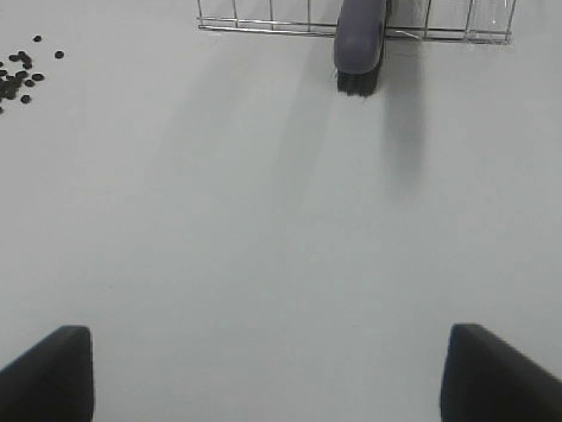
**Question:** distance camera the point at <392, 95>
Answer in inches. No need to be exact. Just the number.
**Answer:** 20

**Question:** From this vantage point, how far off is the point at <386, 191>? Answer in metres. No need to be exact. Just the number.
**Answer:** 0.45

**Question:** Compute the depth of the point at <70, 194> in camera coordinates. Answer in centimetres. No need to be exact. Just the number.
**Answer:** 47

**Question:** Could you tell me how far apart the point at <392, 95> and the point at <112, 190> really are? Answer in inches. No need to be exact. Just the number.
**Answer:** 10

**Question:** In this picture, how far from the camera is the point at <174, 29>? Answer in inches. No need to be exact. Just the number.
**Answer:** 24

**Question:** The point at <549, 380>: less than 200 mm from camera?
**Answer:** Yes

